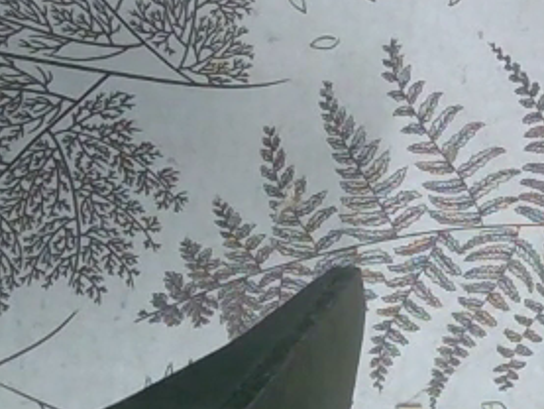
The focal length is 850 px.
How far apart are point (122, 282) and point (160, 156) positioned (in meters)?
0.03

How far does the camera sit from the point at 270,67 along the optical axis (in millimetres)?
208

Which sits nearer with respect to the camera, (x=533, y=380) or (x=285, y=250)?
(x=285, y=250)

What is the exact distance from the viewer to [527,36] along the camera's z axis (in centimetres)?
21.9

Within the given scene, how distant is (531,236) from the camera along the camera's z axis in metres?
0.23

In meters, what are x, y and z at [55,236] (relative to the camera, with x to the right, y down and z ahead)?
(-0.046, 0.007, 0.207)

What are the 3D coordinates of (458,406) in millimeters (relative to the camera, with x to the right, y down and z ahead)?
(53, 58, 238)

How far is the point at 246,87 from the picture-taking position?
208 millimetres

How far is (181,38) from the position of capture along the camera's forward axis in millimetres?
203

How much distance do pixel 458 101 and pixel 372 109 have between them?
2.4 cm

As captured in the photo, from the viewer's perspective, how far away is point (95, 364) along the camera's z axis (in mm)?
215

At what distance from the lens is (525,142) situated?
225mm

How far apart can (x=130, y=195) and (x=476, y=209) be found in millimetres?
88

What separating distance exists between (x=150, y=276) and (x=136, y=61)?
0.164 feet

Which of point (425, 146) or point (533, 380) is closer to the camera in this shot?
point (425, 146)

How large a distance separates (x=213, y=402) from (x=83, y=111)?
4.84 inches

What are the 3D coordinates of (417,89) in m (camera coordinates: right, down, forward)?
(0.037, -0.030, 0.216)

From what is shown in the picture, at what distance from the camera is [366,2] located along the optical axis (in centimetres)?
20.9

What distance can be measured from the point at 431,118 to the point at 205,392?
0.14m

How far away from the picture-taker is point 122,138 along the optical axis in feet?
0.67
